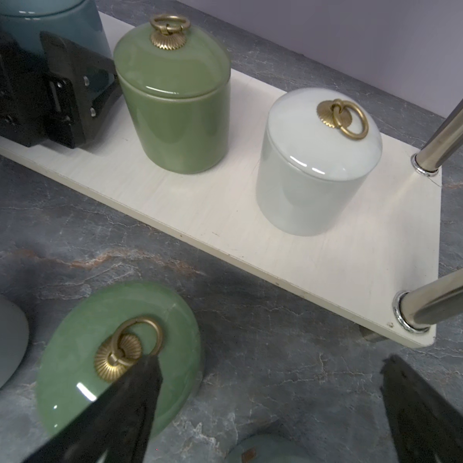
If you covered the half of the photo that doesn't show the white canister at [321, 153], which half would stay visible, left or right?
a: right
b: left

a

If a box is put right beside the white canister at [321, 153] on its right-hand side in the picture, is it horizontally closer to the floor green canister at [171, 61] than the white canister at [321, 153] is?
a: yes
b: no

b

